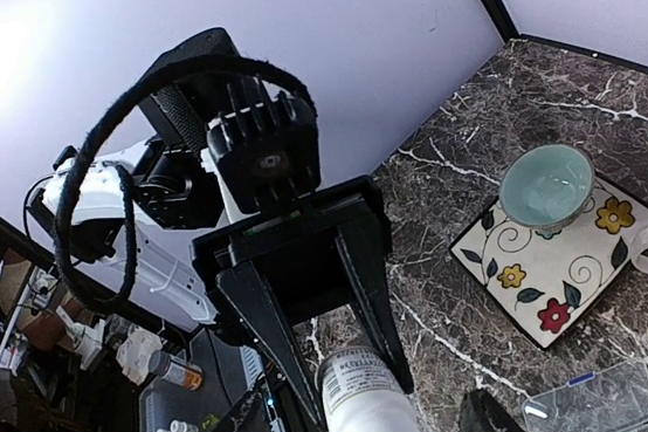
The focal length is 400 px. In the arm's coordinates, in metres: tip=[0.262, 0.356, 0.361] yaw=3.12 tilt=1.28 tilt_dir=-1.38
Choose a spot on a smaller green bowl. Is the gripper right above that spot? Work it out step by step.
Smaller green bowl: at (546, 185)
Where the gripper would land: (429, 431)
Gap right in the picture ≈ 0.064 m
Gap up in the picture ≈ 0.313 m
Picture right, in the arm's axes = (cos(yaw), sin(yaw)) = (cos(3.12), sin(3.12)) = (-1.000, 0.022)
Picture up, in the arm's axes = (-sin(yaw), cos(yaw)) = (-0.022, -1.000)
Move = gap right · picture right + gap up · picture up = 0.064 · (-1.000, 0.022) + 0.313 · (-0.022, -1.000) = (-0.071, -0.312) m
New position = tip + move = (0.262, 0.356) + (-0.071, -0.312) = (0.191, 0.044) m
Length of the move = √((-0.071)² + (-0.312)²) = 0.320 m
Lined up (within 0.02 m)? 0.320 ≥ 0.02, so no
